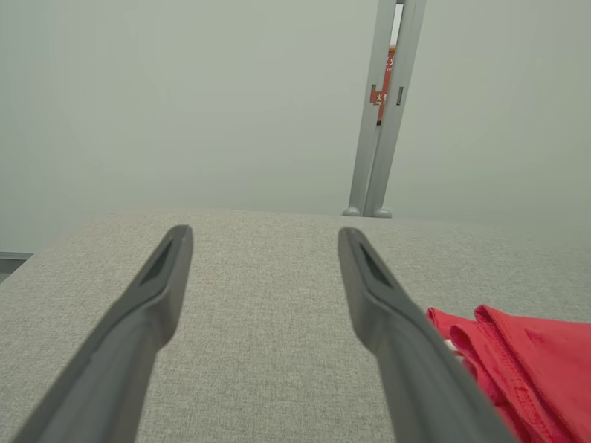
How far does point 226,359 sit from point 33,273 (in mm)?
247

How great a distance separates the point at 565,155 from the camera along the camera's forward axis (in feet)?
2.63

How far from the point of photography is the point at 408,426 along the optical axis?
6.7cm

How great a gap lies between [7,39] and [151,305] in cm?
85.0

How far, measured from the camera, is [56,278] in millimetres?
339

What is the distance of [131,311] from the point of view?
7.2cm

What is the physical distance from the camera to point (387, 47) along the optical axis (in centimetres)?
69.3

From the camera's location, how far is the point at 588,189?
2.751ft

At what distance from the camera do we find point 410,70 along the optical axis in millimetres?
712

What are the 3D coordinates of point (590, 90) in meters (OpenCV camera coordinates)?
(0.565, -0.252, 0.742)

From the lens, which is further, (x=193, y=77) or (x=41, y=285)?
(x=193, y=77)

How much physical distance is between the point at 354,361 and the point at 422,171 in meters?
0.62

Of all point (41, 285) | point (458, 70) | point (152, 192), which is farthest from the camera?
point (152, 192)

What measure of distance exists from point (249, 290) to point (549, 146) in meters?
0.76

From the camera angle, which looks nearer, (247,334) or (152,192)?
(247,334)

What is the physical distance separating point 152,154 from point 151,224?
367 millimetres

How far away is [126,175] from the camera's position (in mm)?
770

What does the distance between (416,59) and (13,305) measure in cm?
73.6

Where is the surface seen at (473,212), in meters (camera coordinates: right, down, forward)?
(0.393, -0.020, 0.855)

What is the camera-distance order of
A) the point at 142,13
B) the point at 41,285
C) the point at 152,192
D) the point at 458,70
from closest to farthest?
the point at 41,285 → the point at 142,13 → the point at 458,70 → the point at 152,192

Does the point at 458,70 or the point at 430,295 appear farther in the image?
the point at 458,70

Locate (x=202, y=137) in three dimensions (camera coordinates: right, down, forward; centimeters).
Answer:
(-19.4, -17.8, 74.4)

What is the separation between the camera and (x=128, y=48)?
0.66 metres
